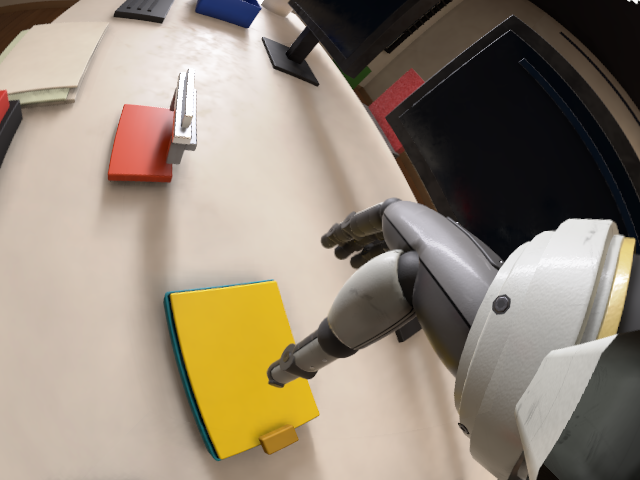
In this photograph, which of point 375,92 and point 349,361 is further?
point 375,92

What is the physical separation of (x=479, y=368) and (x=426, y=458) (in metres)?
0.485

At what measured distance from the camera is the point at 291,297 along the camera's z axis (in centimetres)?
30.6

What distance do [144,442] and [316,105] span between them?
0.718 metres

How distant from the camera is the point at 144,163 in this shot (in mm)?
233

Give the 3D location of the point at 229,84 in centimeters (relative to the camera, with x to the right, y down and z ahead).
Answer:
(-18.2, -31.2, 41.8)

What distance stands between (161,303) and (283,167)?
285 mm

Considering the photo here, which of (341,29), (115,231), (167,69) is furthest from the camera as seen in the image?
(341,29)

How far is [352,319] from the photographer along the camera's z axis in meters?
0.081

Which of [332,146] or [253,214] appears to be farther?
[332,146]

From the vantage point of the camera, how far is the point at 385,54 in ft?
9.543

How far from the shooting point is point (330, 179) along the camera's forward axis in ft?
1.551

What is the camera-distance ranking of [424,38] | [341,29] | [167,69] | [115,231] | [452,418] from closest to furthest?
[115,231]
[167,69]
[452,418]
[341,29]
[424,38]

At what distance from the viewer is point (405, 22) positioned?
0.353 m

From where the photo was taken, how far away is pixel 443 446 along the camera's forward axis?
0.341 m

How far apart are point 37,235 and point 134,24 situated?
55.2cm

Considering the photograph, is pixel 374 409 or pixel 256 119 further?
pixel 256 119

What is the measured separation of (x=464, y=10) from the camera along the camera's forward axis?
2.021m

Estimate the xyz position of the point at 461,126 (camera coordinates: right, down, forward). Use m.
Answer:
(0.238, -0.191, 0.349)

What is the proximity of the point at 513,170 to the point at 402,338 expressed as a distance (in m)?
0.323

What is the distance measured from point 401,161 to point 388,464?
3.230 metres

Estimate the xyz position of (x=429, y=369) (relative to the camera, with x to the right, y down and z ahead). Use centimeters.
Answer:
(21.1, 25.0, 41.2)

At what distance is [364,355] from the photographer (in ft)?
1.097
